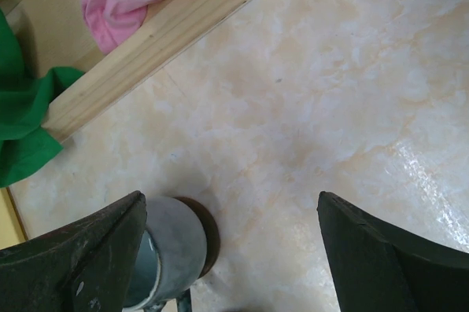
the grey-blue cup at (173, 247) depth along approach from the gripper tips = 22 mm
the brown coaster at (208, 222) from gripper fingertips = 180 mm
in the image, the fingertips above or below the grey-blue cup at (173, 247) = above
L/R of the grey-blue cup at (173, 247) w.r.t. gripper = left
